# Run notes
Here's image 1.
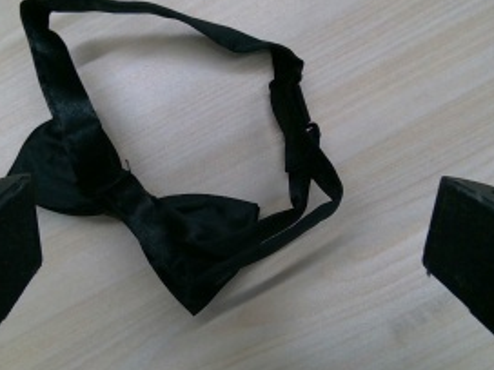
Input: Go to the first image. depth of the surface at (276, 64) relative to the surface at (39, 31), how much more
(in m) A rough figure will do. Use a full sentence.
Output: The depth gap between the surface at (39, 31) and the farther surface at (276, 64) is 0.03 meters.
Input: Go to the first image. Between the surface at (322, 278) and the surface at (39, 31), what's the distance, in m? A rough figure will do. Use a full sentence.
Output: The vector from the surface at (322, 278) to the surface at (39, 31) has a length of 0.15 meters.
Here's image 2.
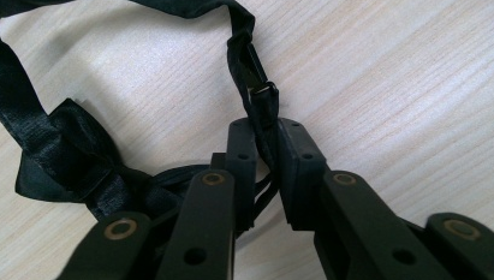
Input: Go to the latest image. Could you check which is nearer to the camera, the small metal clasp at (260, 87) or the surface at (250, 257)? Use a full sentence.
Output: Depth-wise, of the small metal clasp at (260, 87) and the surface at (250, 257), the nearer is the small metal clasp at (260, 87).
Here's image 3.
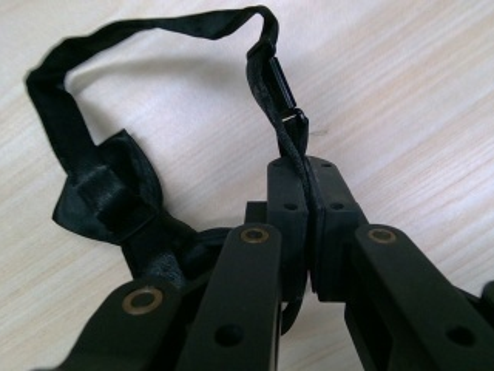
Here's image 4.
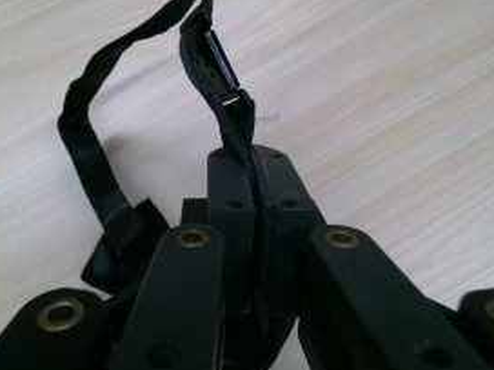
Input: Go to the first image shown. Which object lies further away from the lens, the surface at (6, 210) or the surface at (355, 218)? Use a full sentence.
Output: Looking at the surface at (6, 210) and the surface at (355, 218), the one further back is the surface at (355, 218).
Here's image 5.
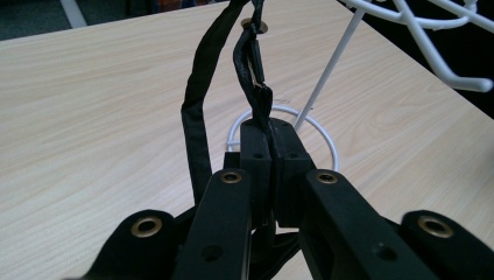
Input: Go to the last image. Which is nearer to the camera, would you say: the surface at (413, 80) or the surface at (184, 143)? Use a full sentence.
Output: Of the surface at (413, 80) and the surface at (184, 143), the lower depth value goes to the surface at (184, 143).
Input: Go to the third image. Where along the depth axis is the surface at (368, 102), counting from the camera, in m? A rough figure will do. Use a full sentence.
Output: The distance from the camera to the surface at (368, 102) is 0.14 meters.
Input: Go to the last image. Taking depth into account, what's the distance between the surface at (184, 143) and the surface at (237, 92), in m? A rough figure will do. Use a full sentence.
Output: From the surface at (184, 143) to the surface at (237, 92) it is 0.11 meters.
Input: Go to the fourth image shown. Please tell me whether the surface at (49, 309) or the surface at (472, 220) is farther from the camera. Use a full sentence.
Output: From the camera's viewpoint, the farther of the surface at (49, 309) and the surface at (472, 220) is the surface at (472, 220).
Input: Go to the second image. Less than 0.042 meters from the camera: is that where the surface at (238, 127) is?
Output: nope
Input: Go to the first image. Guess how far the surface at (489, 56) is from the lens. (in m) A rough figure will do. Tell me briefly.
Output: The surface at (489, 56) is at a depth of 0.18 meters.
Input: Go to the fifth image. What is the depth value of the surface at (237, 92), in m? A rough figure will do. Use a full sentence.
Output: Along the camera's viewing axis, the surface at (237, 92) is 0.35 meters out.
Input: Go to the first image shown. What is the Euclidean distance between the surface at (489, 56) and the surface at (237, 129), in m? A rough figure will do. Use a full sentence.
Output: Going straight from the surface at (489, 56) to the surface at (237, 129) covers 0.11 meters.
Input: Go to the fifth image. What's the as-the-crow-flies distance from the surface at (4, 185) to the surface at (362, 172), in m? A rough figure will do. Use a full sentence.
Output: Taking depth into account, the surface at (4, 185) and the surface at (362, 172) are 0.38 meters apart.
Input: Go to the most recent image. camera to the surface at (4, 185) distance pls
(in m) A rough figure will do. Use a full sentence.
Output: The estimated depth of the surface at (4, 185) from the camera is 0.23 meters.
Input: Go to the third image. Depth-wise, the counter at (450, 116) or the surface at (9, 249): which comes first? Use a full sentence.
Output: Between the counter at (450, 116) and the surface at (9, 249), the one that comes first in depth is the counter at (450, 116).
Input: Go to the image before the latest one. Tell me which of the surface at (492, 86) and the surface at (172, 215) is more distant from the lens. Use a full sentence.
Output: In terms of distance to the camera, between the surface at (492, 86) and the surface at (172, 215) the larger belongs to the surface at (492, 86).
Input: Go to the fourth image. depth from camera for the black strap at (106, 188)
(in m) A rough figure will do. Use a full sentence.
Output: The black strap at (106, 188) appears at a camera distance of 0.19 meters.
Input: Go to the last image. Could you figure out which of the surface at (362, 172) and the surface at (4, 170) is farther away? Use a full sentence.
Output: Comparing the surface at (4, 170) and the surface at (362, 172), the more distant object is the surface at (362, 172).
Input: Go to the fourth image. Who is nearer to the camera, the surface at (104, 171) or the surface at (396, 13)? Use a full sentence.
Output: Comparing how far the surface at (104, 171) and the surface at (396, 13) are from the camera, the nearer is the surface at (104, 171).
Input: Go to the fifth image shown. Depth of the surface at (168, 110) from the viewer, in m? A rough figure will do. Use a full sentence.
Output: The distance between the lens and the surface at (168, 110) is 0.31 meters.
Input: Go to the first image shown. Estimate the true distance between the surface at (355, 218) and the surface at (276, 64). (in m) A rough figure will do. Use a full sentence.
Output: distance from the surface at (355, 218) to the surface at (276, 64) is roughly 0.07 meters
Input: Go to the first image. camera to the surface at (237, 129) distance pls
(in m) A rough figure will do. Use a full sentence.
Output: From where the picture was taken, the surface at (237, 129) is about 0.17 meters away.
